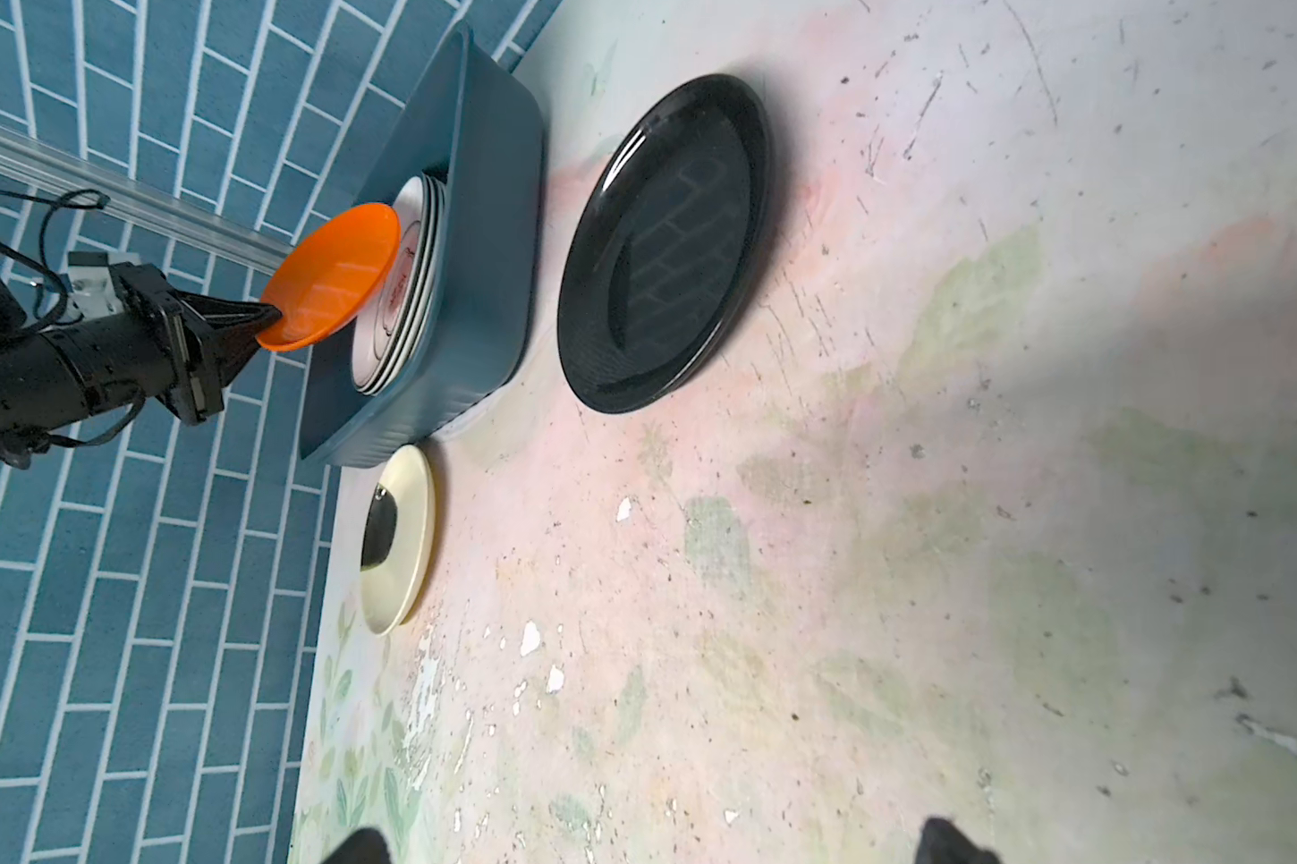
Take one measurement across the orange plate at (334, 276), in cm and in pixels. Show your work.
Physical span: about 14.4 cm
Edges: (262, 346), (394, 213)
Span in the image = sqrt((394 - 262)^2 + (346 - 213)^2) = 187 px
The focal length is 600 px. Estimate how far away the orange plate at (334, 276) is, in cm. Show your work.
Depth = focal length * physical span / span in the image = 600 * 14.4 / 187 = 46.2 cm
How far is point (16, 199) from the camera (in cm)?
64.8
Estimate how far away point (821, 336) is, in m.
0.227
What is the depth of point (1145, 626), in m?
0.142
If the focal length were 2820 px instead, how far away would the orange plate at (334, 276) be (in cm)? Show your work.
Depth = focal length * physical span / span in the image = 2820 * 14.4 / 187 = 217.2 cm
